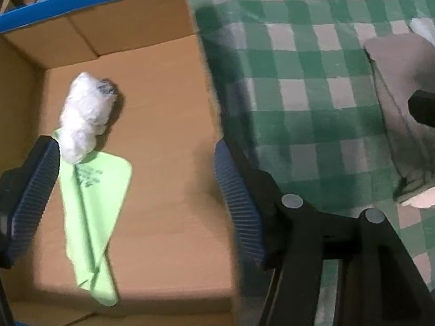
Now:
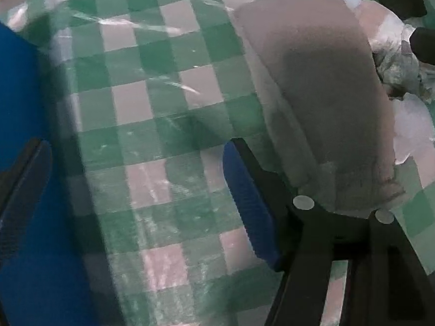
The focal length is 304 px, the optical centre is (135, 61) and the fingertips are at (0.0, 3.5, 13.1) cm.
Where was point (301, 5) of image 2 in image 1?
[413, 46]
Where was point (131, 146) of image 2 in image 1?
[293, 130]
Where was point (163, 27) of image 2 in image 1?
[316, 41]
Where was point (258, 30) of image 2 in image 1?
[385, 59]
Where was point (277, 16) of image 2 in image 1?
[399, 51]
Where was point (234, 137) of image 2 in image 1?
[363, 136]
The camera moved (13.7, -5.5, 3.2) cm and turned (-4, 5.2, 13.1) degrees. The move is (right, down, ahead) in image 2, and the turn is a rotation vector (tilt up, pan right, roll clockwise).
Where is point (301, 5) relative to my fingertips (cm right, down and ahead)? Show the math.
Match in image 1: (413, 46)
Lens distortion: too large to triangulate
Estimated depth ≈ 22.5 cm
Right of the camera ≈ 13.9 cm
Down from the camera ≈ -4.7 cm
From the fingertips = (right, down, depth) - fingertips = (13.9, -4.7, 22.5) - (0.0, 3.5, 13.1) = (13.9, -8.2, 9.4) cm
Would the fingertips close on that exact spot? no
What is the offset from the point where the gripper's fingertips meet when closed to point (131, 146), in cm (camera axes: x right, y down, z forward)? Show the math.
Match in image 1: (293, 130)
Lens distortion: too large to triangulate
Estimated depth ≈ 23.7 cm
Right of the camera ≈ -0.3 cm
Down from the camera ≈ 6.8 cm
From the fingertips = (right, down, depth) - fingertips = (-0.3, 6.8, 23.7) - (0.0, 3.5, 13.1) = (-0.3, 3.3, 10.6) cm
Would the fingertips close on that exact spot? no
